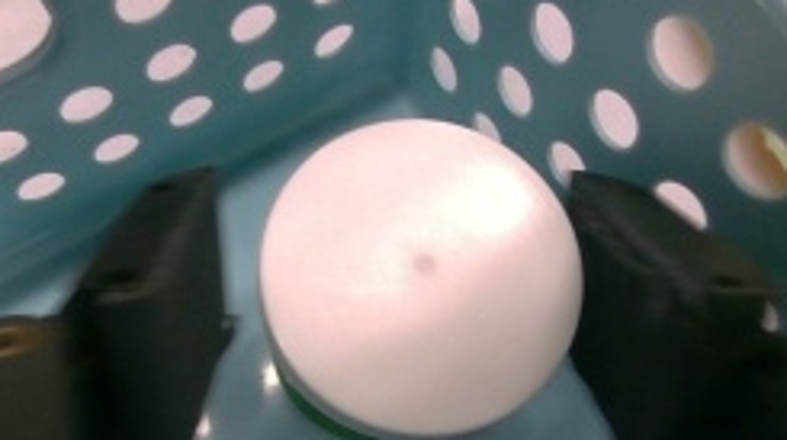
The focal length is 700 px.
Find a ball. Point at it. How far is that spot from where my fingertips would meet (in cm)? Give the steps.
Where the fingertips would meet: at (374, 259), depth ≈ 10.8 cm
Ball: at (419, 281), depth ≈ 8.0 cm
Ahead = object depth − fingertip depth = 8.0 − 10.8 = -2.8 cm
Right of the fingertips ≈ 0.4 cm
Down from the fingertips ≈ 0.4 cm
Straight-line distance = √(ahead² + right² + down²) = √((-2.8)² + 0.4² + 0.4²) = 2.9 cm
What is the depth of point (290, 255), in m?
0.081
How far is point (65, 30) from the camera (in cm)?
9.4
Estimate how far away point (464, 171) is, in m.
0.085
